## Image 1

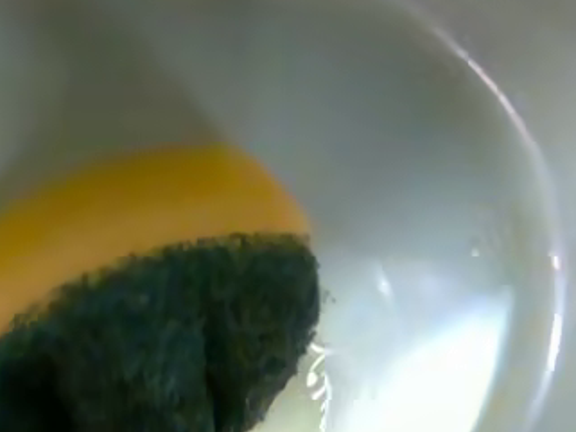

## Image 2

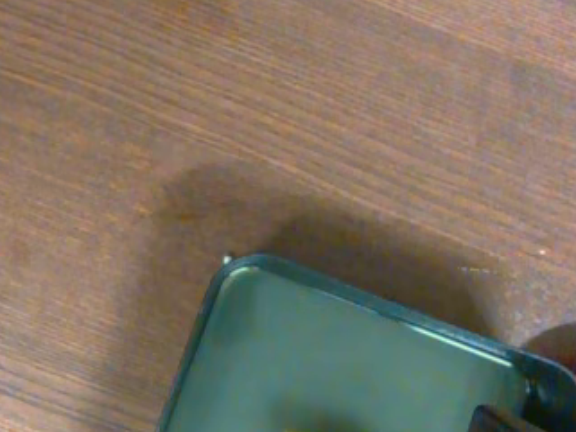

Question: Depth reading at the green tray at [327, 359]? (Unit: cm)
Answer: 31.6 cm

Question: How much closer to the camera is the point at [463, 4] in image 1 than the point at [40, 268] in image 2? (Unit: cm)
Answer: 20.8 cm

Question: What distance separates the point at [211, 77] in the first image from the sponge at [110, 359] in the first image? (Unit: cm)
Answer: 4.0 cm

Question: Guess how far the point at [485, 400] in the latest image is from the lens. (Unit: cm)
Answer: 32.8 cm

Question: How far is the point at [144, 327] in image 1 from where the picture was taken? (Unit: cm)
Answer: 7.2 cm

